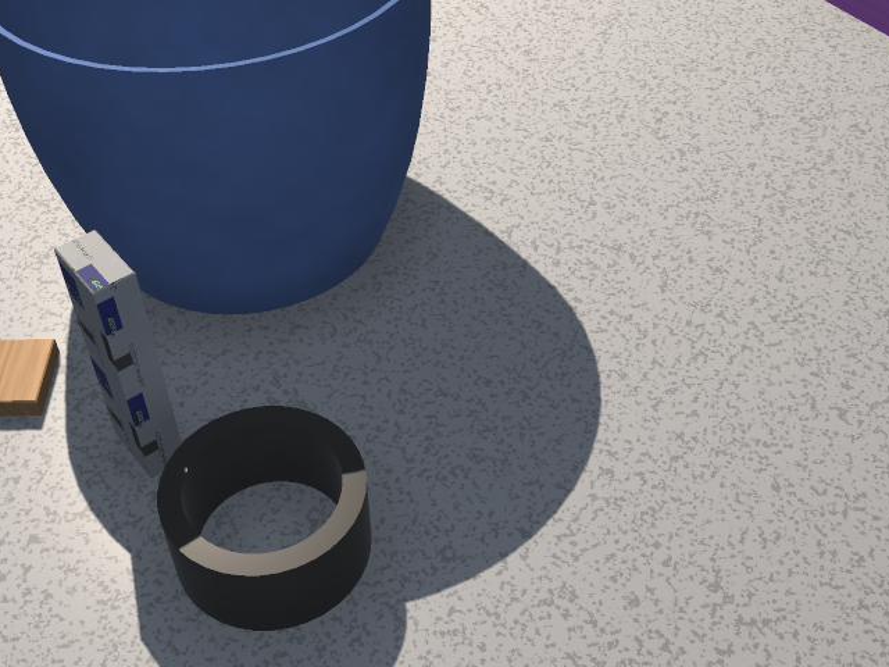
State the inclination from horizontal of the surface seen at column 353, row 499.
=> 0°
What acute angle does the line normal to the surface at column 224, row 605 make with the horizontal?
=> 0°
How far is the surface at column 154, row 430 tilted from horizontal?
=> 90°
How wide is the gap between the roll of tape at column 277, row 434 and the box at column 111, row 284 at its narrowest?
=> 0.025 metres
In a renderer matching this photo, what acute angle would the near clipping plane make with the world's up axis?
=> 46°
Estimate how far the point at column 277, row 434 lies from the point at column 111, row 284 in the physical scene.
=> 0.116 metres
